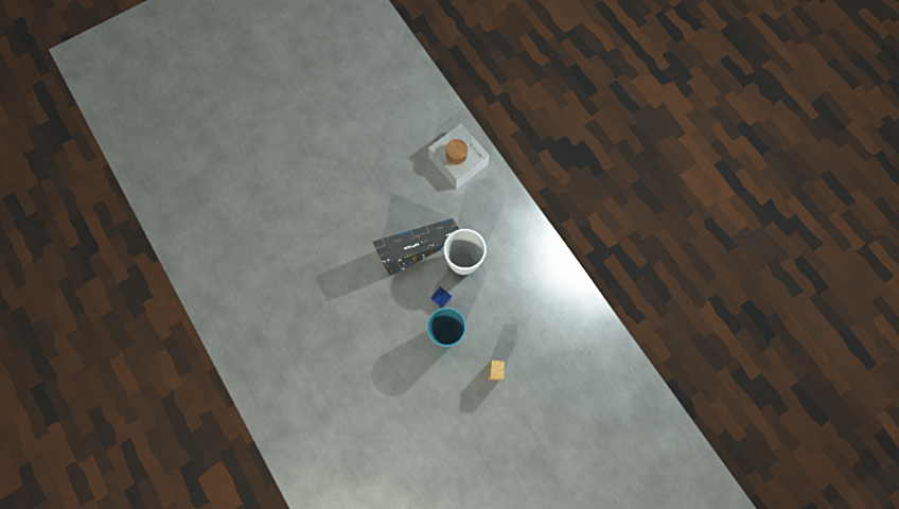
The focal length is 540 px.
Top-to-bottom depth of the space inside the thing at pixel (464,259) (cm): 11.6
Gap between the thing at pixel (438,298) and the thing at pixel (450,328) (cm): 2.3
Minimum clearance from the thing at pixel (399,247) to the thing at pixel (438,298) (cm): 7.5
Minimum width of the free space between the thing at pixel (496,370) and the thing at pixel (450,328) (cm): 7.1
